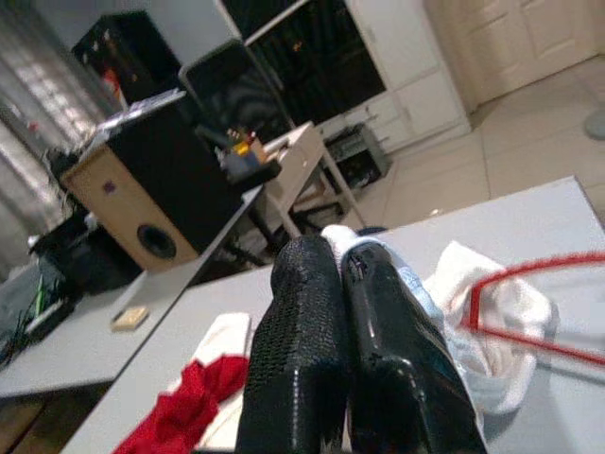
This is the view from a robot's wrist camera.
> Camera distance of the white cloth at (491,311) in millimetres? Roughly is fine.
Approx. 328 mm
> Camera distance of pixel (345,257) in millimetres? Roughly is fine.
Approx. 85 mm
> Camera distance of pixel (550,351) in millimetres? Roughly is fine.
Approx. 299 mm
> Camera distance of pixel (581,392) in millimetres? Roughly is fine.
Approx. 270 mm
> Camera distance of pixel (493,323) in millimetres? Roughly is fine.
Approx. 324 mm
